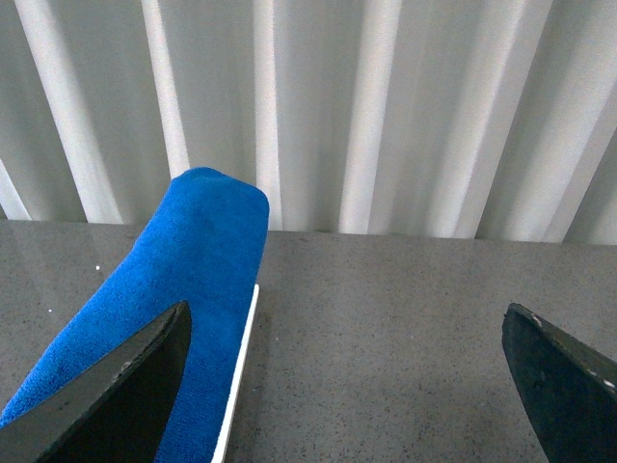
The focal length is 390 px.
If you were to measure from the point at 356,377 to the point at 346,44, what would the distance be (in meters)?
0.436

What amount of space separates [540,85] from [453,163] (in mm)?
161

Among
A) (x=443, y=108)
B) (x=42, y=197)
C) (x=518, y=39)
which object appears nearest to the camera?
(x=518, y=39)

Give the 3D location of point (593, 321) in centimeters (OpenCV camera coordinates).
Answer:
(38.7, 11.5, 51.7)

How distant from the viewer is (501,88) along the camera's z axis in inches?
20.87

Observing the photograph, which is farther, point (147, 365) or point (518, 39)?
point (518, 39)

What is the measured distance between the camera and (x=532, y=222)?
2.170 feet

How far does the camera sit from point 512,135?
23.86 inches

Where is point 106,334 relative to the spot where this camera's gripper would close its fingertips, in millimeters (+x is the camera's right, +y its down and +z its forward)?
(-135, 39, 137)

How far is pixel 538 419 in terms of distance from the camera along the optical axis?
0.088m

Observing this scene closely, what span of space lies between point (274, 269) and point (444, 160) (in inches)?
12.98

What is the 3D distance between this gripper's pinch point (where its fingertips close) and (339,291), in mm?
449

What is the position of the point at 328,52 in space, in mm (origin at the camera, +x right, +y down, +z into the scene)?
(27, -259, 536)

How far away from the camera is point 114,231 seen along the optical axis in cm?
65.0

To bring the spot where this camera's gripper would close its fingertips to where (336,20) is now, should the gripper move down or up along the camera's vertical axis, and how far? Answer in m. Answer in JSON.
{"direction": "up", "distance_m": 0.313}

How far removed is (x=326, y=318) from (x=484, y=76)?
401 millimetres

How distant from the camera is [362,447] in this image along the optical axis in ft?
1.174

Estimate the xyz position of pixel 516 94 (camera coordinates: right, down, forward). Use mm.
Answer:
(296, -205, 544)

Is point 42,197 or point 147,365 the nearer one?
point 147,365

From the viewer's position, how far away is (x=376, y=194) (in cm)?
64.3

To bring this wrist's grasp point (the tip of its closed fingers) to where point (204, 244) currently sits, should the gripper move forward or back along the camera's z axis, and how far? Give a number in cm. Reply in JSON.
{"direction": "forward", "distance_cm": 25.2}

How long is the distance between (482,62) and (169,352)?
58.7cm

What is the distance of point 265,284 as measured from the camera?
0.553 m

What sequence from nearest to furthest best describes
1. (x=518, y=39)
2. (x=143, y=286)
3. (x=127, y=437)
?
(x=127, y=437), (x=143, y=286), (x=518, y=39)

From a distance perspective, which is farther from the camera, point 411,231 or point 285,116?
point 411,231

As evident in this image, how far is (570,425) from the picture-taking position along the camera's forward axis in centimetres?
7.8

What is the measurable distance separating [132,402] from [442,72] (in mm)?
601
